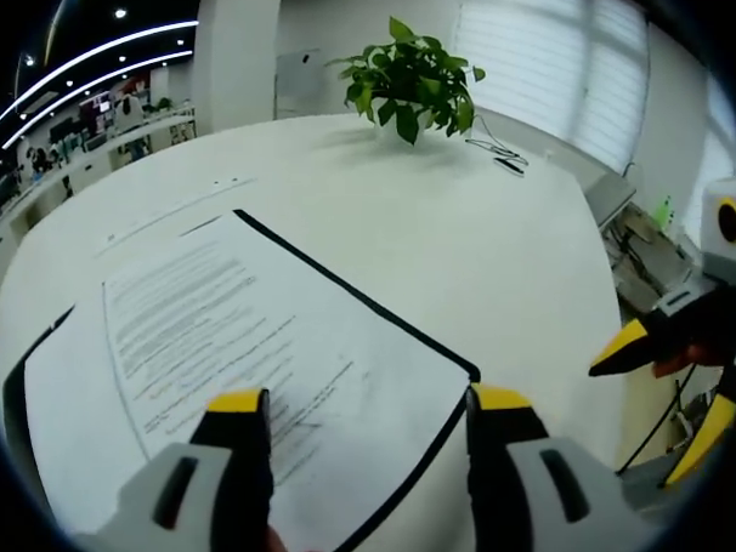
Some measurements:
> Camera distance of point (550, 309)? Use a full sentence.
The depth at point (550, 309) is 8.5 inches.
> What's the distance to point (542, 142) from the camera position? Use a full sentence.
Seen from the camera, point (542, 142) lies at a depth of 59.0 inches.
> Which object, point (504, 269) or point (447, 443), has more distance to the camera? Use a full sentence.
Comparing point (447, 443) and point (504, 269), the more distant object is point (504, 269).
